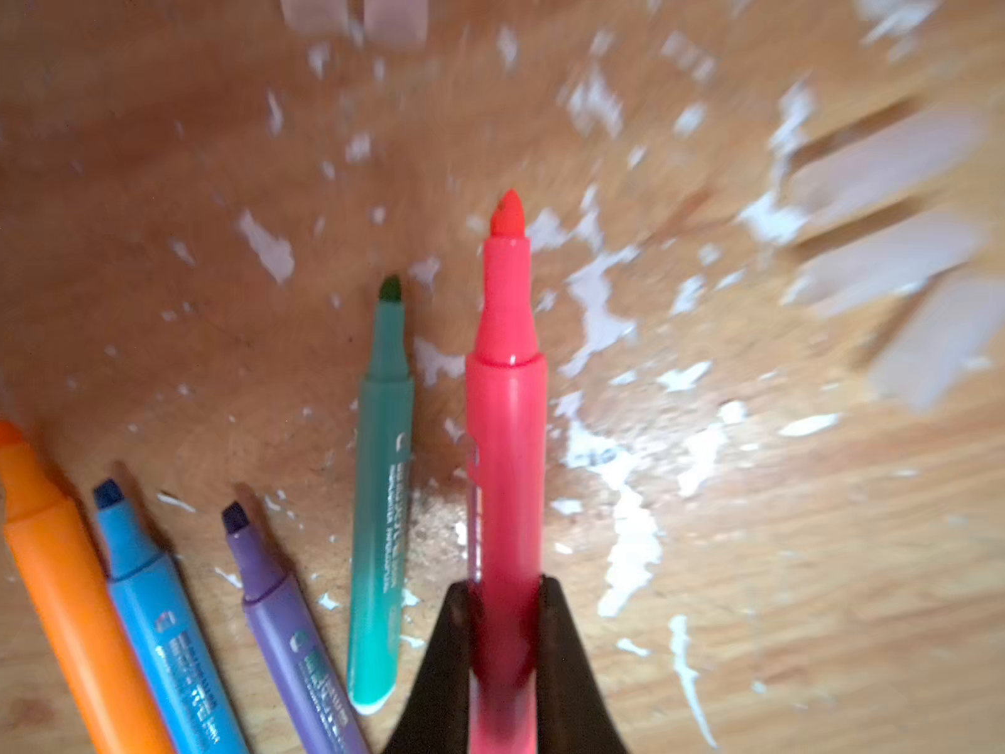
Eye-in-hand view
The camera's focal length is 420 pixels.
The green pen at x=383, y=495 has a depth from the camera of 11.9 centimeters.
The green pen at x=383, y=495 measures 1.5 centimeters across.
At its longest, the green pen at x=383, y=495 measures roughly 12.4 centimeters.
